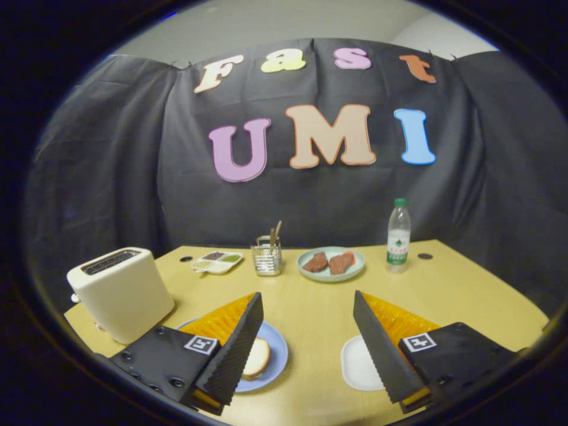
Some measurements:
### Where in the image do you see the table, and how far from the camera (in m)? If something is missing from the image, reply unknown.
x=462, y=296, 0.270 m

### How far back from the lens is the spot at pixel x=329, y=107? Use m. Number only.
0.768

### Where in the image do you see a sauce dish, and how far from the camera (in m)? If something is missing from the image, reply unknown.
x=218, y=262, 0.670 m

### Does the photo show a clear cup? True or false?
False.

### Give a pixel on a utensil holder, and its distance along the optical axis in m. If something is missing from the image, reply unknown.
x=267, y=259, 0.591 m

